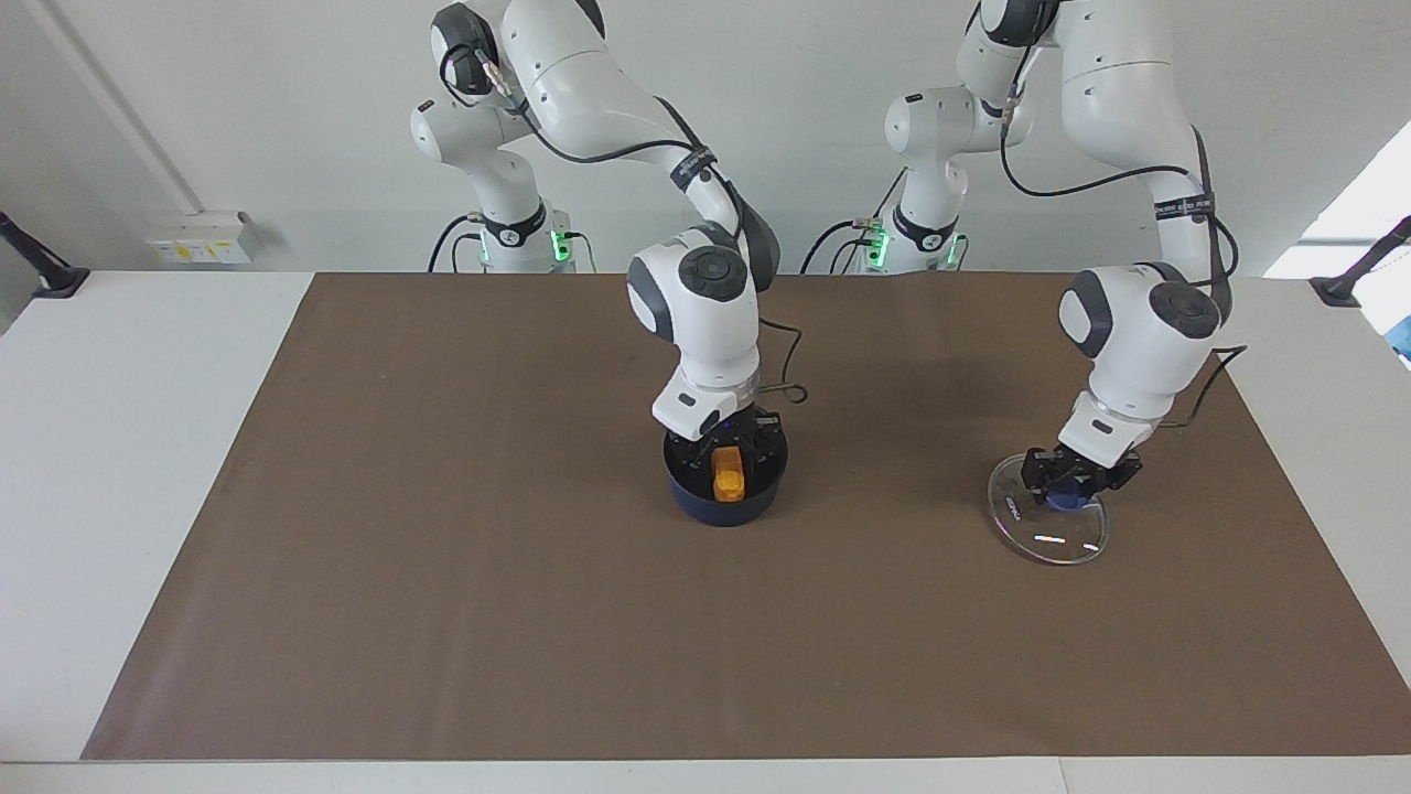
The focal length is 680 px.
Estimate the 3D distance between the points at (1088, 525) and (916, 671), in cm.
33.9
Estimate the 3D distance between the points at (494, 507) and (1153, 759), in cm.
87.8
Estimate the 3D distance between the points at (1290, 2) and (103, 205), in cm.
296.1
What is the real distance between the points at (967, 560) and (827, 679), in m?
0.26
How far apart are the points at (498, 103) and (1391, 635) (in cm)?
143.0
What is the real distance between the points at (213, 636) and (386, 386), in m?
0.41
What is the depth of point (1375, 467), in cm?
102.7
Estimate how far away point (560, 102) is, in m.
0.73
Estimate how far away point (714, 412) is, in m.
0.74
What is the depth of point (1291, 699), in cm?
82.5
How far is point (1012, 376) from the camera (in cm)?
110.5
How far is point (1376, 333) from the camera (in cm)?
117.7
